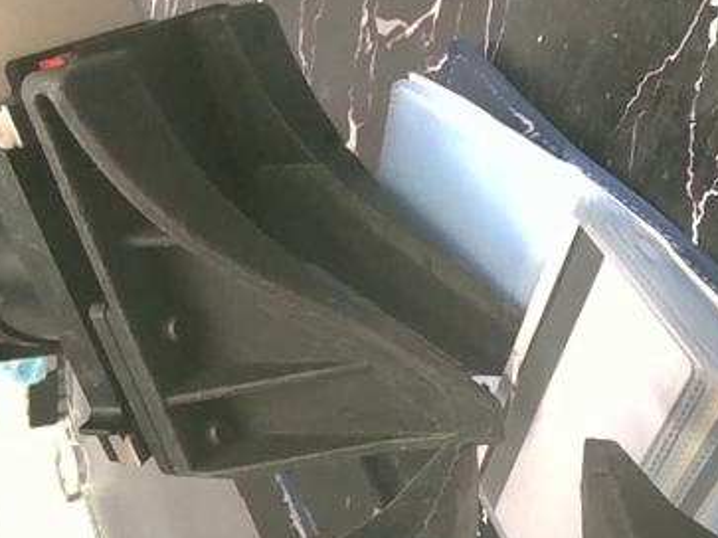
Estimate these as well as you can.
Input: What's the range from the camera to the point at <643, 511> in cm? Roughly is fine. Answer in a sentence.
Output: The camera is separated from the point at <643, 511> by 10 cm.
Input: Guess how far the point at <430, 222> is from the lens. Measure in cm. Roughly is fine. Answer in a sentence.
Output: From the viewpoint of this photo, the point at <430, 222> is 24 cm away.
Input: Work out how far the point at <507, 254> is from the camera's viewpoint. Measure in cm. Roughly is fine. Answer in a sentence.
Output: The distance from the camera to the point at <507, 254> is 21 cm.
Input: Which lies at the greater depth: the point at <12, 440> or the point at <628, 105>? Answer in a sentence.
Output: Out of the point at <12, 440> and the point at <628, 105>, the one further from the camera is the point at <12, 440>.
